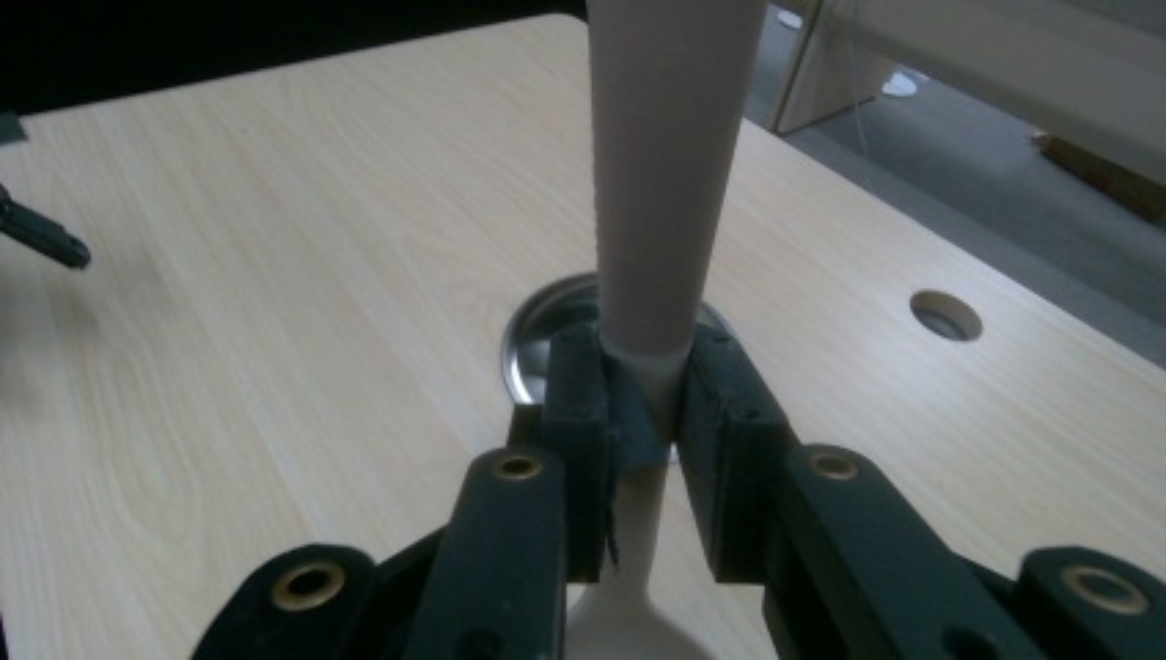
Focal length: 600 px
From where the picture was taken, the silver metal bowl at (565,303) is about 37.1 cm away.
